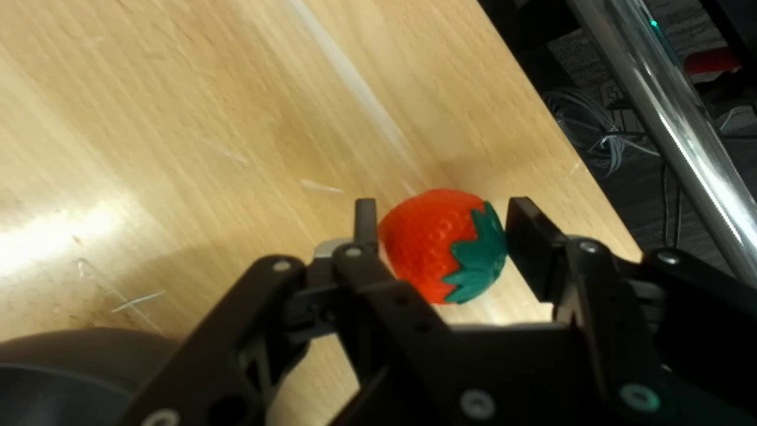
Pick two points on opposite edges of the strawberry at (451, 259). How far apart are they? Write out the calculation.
Real span ~ 4.1 cm
Edges: (424, 193), (469, 300)
Span in pixels = sqrt((469 - 424)**2 + (300 - 193)**2) = 116 px
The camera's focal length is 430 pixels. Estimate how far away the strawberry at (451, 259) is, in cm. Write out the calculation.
Depth = focal length * real span / span in pixels = 430 * 4.1 / 116 = 15.2 cm
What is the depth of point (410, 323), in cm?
8.4
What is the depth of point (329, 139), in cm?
18.4
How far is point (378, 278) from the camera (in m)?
0.105
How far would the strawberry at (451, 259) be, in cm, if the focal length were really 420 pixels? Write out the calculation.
Depth = focal length * real span / span in pixels = 420 * 4.1 / 116 = 14.8 cm
